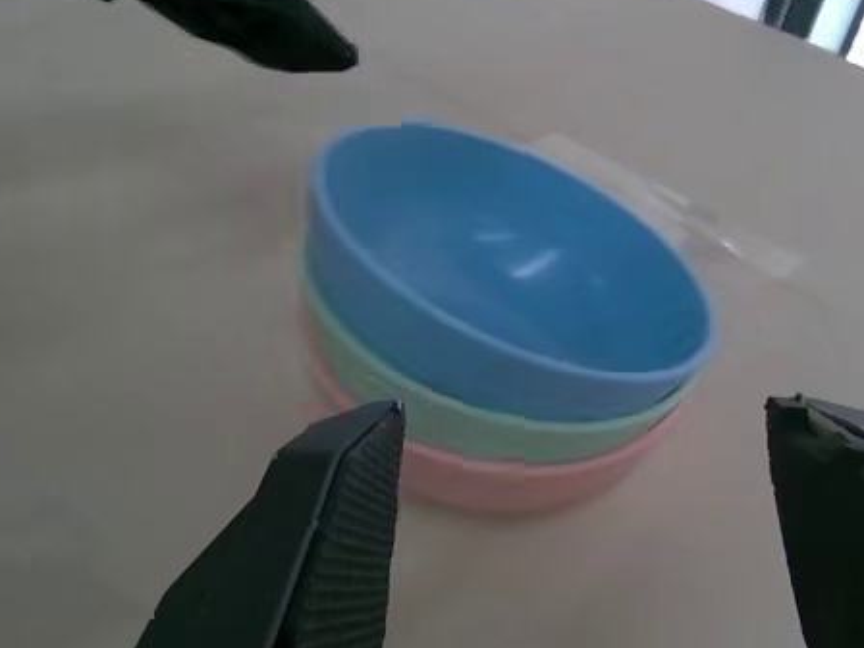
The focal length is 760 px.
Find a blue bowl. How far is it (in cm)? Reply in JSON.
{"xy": [496, 278], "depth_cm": 30.6}
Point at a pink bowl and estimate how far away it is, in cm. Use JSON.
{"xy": [444, 477], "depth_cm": 23.6}
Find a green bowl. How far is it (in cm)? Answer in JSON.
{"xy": [461, 429], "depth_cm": 21.8}
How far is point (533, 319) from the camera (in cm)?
30.3
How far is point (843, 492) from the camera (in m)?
0.076
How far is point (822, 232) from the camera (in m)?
0.450
